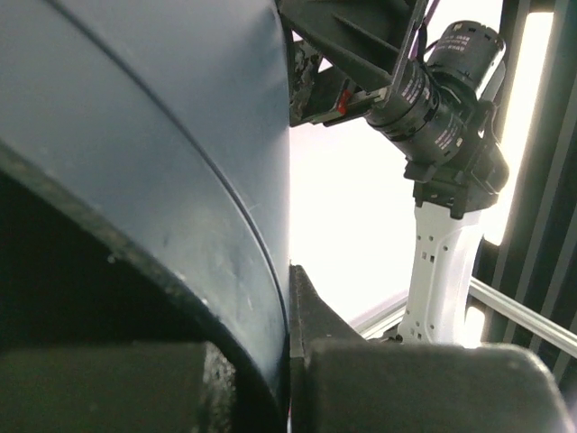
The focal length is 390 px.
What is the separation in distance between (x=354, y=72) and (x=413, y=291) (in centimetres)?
27.3

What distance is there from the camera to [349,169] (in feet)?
2.475

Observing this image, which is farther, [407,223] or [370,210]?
[407,223]

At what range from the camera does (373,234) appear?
88.5cm

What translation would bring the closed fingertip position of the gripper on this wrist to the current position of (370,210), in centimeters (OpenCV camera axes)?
(17.9, -3.3, 69.2)

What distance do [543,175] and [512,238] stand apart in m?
0.483

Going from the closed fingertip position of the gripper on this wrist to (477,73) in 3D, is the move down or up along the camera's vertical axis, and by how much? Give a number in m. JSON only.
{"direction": "up", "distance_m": 0.152}

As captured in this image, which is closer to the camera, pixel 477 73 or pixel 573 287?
pixel 477 73

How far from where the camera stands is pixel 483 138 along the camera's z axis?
36.3 cm

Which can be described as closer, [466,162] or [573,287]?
[466,162]

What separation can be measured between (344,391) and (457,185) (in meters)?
0.380

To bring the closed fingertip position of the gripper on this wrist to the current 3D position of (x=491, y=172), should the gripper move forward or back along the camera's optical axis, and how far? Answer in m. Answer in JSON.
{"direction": "forward", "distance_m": 0.222}

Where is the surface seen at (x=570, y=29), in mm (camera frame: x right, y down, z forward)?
(1502, -997, 2050)

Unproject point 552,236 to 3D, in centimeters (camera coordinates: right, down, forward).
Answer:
(164.3, 12.7, 238.7)

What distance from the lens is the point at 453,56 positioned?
361 mm

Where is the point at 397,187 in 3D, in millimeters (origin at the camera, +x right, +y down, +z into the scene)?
(245, -66, 873)

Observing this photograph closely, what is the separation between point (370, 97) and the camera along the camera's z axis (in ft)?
0.890

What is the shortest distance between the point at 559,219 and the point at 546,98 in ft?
2.381

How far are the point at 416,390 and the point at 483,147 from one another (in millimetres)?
383

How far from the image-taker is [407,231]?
0.972 meters

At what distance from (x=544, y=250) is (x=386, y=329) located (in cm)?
194.9

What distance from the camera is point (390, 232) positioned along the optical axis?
0.923m

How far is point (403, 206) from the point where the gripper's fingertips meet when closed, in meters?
0.813

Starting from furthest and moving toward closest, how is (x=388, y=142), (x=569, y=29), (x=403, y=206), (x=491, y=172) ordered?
(x=569, y=29) > (x=403, y=206) > (x=388, y=142) > (x=491, y=172)

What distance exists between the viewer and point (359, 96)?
0.898ft

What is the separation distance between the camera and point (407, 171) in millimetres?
366

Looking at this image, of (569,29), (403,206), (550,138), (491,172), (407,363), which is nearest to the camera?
(407,363)
